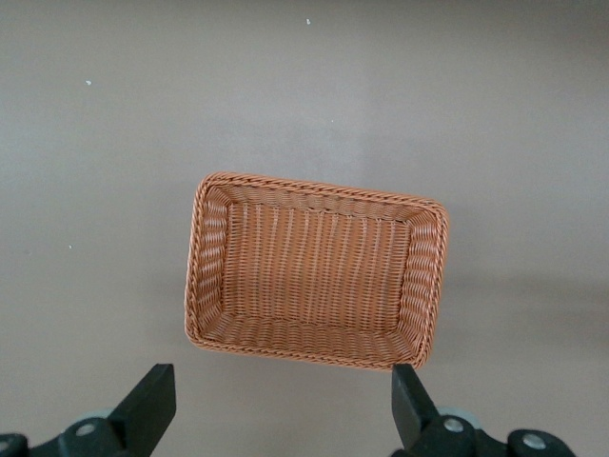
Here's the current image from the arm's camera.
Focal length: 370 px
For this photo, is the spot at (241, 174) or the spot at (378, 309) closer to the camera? spot at (241, 174)
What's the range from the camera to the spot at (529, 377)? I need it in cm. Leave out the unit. 57.9
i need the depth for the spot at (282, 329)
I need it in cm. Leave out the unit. 54.9
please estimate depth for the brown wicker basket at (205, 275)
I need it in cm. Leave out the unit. 51.9
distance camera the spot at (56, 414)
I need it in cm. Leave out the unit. 57.9
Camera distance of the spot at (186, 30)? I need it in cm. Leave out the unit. 53.6
